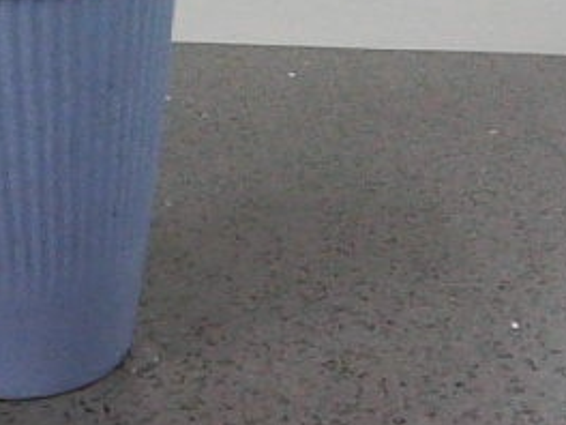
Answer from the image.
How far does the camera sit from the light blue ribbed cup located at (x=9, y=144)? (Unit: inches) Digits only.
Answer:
8.6
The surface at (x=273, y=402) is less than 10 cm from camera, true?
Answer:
no
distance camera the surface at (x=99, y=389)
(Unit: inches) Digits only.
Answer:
10.4
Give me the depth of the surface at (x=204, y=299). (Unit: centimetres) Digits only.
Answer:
30.9
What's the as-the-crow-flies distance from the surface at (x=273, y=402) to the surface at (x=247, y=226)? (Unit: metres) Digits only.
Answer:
0.106
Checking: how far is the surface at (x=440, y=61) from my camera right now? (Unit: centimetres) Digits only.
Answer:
53.8
